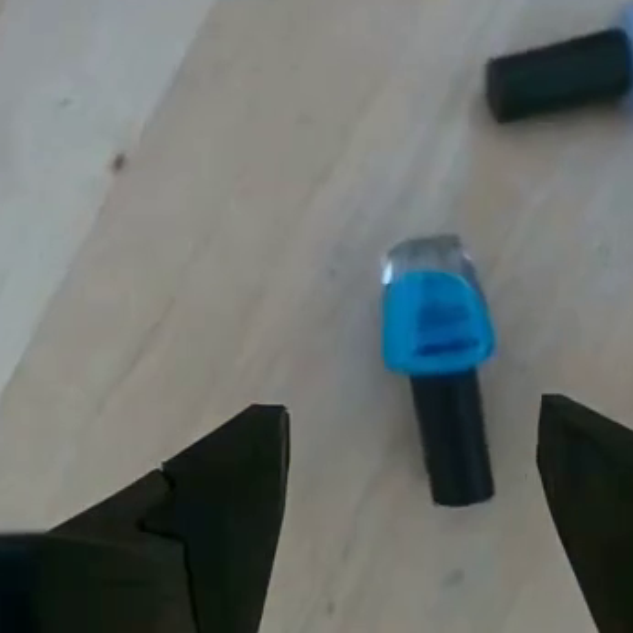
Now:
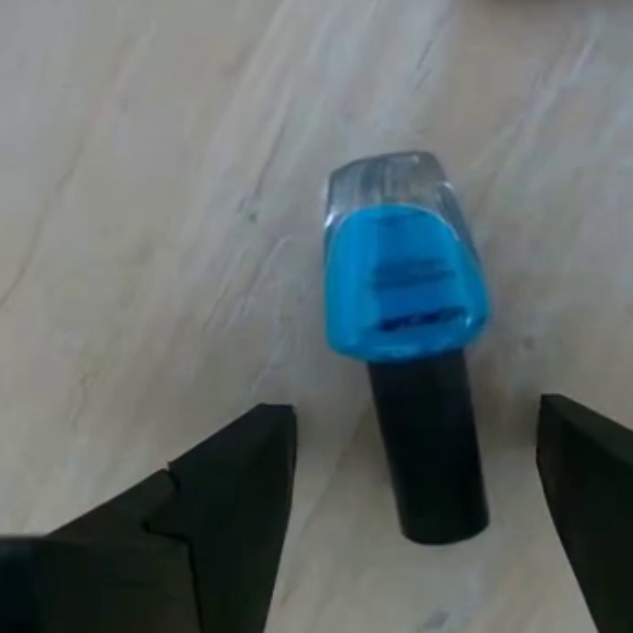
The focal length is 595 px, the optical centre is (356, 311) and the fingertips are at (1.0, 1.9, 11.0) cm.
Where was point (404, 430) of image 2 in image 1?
[435, 421]
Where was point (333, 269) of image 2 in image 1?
[389, 312]
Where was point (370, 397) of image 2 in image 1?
[411, 401]
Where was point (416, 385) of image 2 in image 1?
[442, 394]
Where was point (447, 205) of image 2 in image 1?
[467, 272]
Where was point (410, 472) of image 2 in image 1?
[439, 450]
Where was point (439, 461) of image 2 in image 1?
[459, 442]
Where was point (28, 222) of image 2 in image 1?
[176, 273]
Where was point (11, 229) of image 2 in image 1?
[164, 278]
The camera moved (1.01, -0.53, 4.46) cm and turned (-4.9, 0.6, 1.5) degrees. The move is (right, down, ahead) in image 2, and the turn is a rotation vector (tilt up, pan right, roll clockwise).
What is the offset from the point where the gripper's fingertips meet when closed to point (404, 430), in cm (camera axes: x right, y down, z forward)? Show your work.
Same point in image 1: (435, 421)
Lens distortion: small
With the camera's turn undone = (435, 421) rotated by (4.9, -0.6, -1.5) degrees = (430, 367)
Shift in y = 367 − 430 = -63 px
Pixels from centre = 367 − 311 = 56 px
Depth = (focal length × move down − pixels from centre × move ahead) ÷ shift = (595 × (-0.53) − 56 × 4.46) ÷ (-63) = (-315.35 − 249.76) ÷ (-63) = -565.11 ÷ (-63) = 9.0 cm
Right of the camera = (x − centre x) × depth ÷ focal length = (404 − 356) × 9.0 ÷ 595 = 0.7 cm
Down from the camera = (y − centre y) × depth ÷ focal length = (430 − 311) × 9.0 ÷ 595 = 1.8 cm
Offset = (right, down, depth) − fingertips = (0.7, 1.8, 9.0) − (1.0, 1.9, 11.0) = (-0.3, -0.1, -2.0) cm
Between the fingers? yes
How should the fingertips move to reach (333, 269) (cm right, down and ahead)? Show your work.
Same point in image 1: (389, 312)
Lens distortion: small
With the camera's turn undone = (389, 312) rotated by (4.9, -0.6, -1.5) degrees = (382, 260)
Shift in x = 382 − 333 = 49 px
Pixels from centre = 382 − 356 = 26 px
Depth = (focal length × move right − pixels from centre × move ahead) ÷ shift = (595 × 1.01 − 26 × 4.46) ÷ 49 = (600.95 − 115.96) ÷ 49 = 484.99 ÷ 49 = 9.9 cm
Right of the camera = (x − centre x) × depth ÷ focal length = (333 − 356) × 9.9 ÷ 595 = -0.4 cm
Down from the camera = (y − centre y) × depth ÷ focal length = (269 − 311) × 9.9 ÷ 595 = -0.7 cm
Offset = (right, down, depth) − fingertips = (-0.4, -0.7, 9.9) − (1.0, 1.9, 11.0) = (-1.4, -2.6, -1.1) cm
Between the fingers? no
